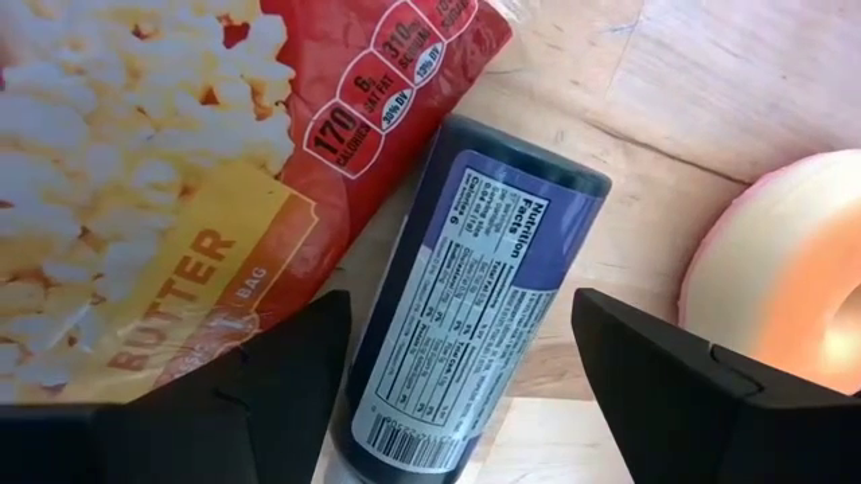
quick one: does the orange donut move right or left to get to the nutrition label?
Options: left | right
left
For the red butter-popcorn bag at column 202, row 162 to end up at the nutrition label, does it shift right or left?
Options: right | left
right
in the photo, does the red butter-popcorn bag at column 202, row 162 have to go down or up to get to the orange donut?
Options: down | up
down
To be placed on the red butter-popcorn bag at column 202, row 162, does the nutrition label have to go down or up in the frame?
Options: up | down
up
